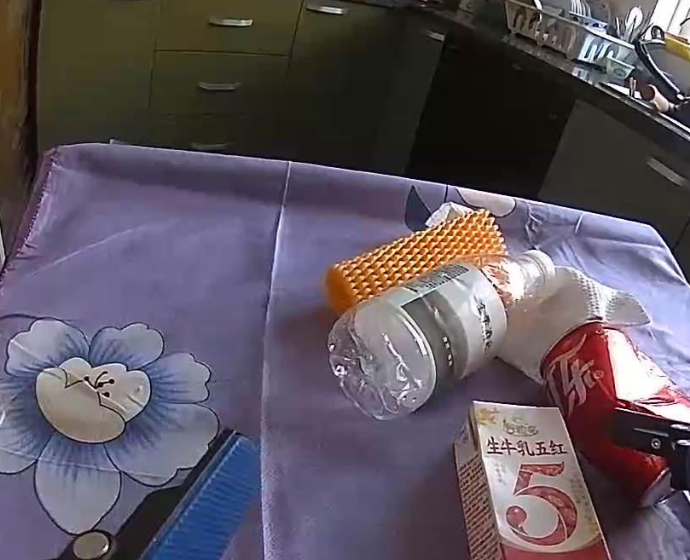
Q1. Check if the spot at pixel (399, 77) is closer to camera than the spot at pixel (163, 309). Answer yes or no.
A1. No

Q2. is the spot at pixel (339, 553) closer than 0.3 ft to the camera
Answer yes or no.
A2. No

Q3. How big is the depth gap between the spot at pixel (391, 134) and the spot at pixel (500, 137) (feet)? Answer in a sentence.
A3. Relative to the spot at pixel (500, 137), the spot at pixel (391, 134) is further back by 1.7 ft.

